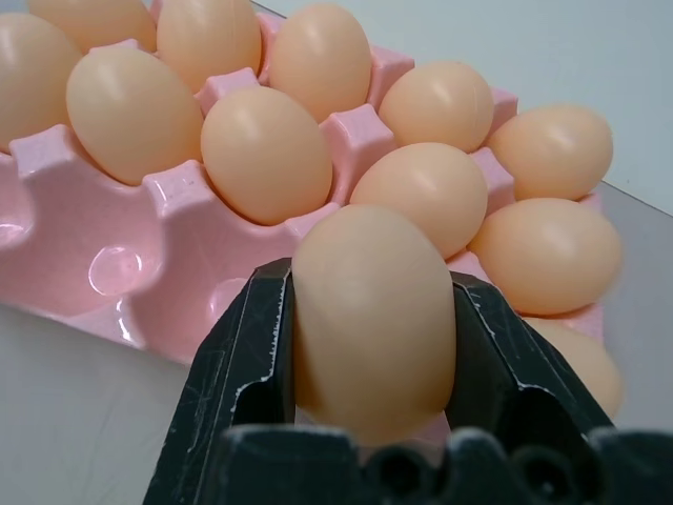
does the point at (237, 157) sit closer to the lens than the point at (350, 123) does yes
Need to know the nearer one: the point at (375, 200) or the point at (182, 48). the point at (375, 200)
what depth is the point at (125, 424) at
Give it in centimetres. The depth is 12.3 centimeters.
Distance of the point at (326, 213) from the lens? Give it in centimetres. Looks like 12.7 centimeters.
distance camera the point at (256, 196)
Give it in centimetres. Somewhere near 11.9 centimeters.
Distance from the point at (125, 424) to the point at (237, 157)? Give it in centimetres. About 8.6 centimeters.
